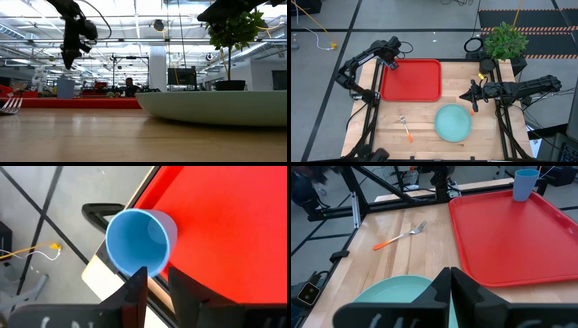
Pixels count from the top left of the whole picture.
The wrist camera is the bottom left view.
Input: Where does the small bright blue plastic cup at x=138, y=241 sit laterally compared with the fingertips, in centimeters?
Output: 2.2 to the left
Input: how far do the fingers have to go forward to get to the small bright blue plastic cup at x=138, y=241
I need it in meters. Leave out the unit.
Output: 0.136
